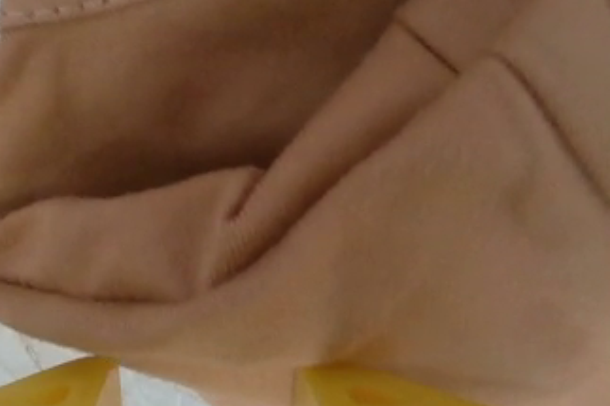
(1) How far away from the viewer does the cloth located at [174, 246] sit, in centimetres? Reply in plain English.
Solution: It's roughly 8.9 cm from the lens.
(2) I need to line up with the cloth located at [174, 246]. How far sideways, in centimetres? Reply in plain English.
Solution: About 0.4 cm to the left.
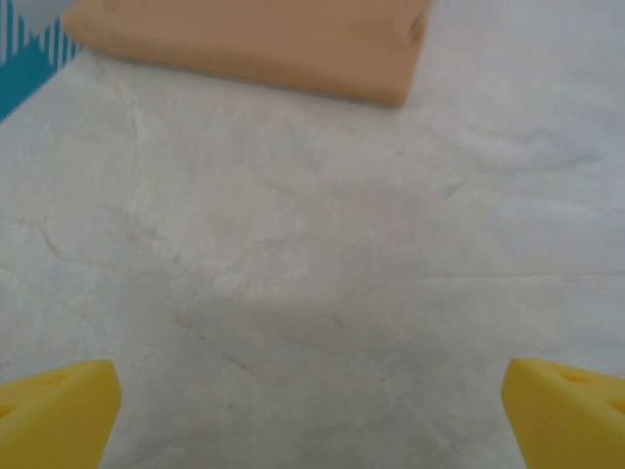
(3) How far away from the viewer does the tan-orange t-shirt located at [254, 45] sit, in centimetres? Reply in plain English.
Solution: It's roughly 22.9 cm from the lens.
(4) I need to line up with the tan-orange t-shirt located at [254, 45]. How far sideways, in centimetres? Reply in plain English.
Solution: About 3.2 cm to the left.
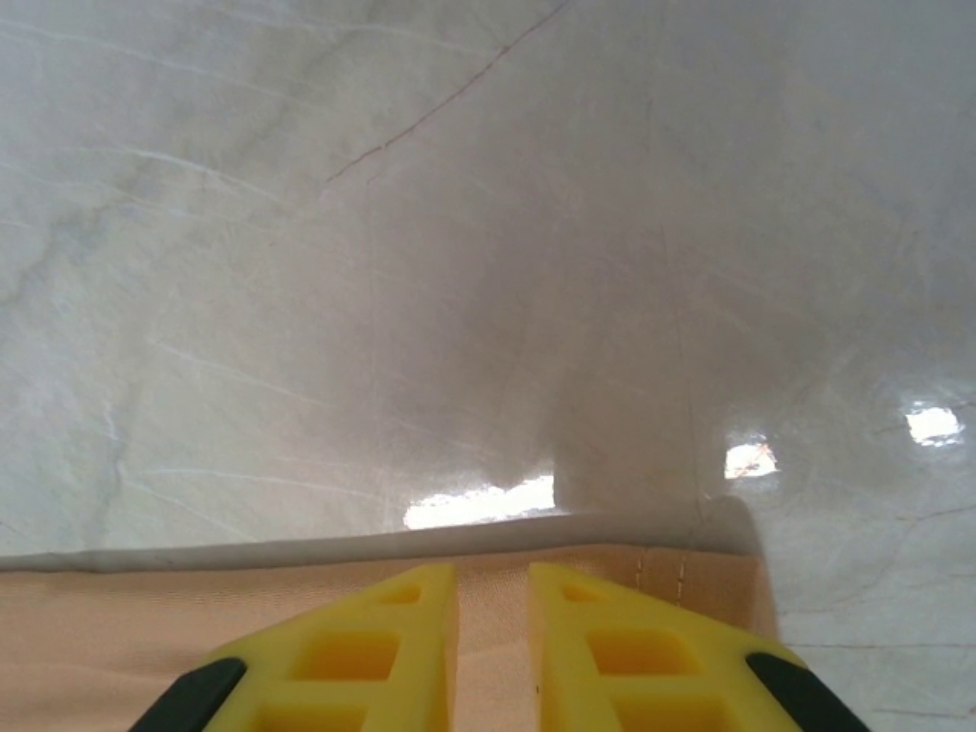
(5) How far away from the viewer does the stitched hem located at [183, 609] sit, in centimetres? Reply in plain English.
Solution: It's roughly 13.2 cm from the lens.
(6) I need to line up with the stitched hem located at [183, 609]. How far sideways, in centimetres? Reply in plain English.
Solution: About 6.8 cm to the left.
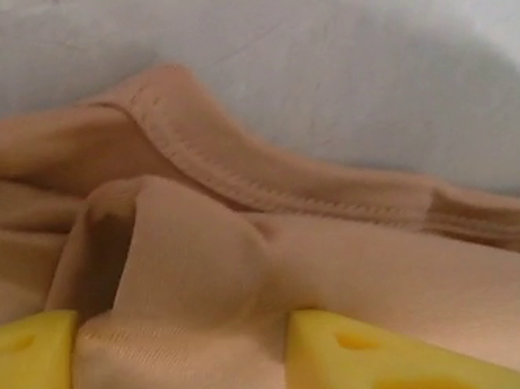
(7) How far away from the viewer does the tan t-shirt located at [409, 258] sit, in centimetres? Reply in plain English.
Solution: It's roughly 11.3 cm from the lens.
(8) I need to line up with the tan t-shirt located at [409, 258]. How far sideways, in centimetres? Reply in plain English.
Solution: About 4.1 cm to the right.
